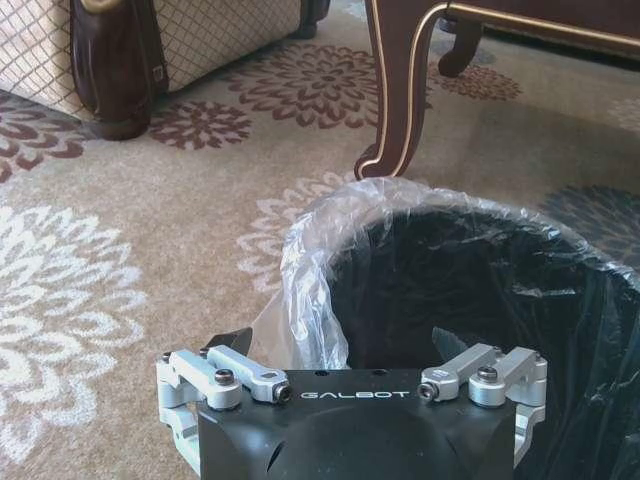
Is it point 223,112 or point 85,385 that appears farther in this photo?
point 223,112

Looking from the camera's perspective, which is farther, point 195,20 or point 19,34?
point 195,20

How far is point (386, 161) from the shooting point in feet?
2.32

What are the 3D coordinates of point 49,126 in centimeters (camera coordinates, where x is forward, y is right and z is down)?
(80.5, -55.6, -24.5)

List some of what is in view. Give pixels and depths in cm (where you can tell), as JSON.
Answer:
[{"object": "trash bin", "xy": [450, 271]}, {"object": "curved table leg", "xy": [400, 90], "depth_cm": 62.2}]

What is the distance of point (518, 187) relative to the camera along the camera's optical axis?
0.80 m

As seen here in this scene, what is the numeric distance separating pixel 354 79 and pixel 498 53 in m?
0.67

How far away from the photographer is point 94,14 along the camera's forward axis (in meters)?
0.63

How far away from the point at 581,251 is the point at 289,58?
1.14 metres

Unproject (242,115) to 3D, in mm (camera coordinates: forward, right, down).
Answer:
(922, -183, -304)

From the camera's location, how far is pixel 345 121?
3.127 ft

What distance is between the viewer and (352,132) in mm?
915

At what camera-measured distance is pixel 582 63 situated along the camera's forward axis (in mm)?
1469

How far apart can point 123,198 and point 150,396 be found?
1.217 feet

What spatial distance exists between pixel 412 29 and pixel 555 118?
72.3 cm

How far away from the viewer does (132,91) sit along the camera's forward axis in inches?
29.36

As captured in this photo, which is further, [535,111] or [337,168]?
[535,111]

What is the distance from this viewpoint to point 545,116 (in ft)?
3.53
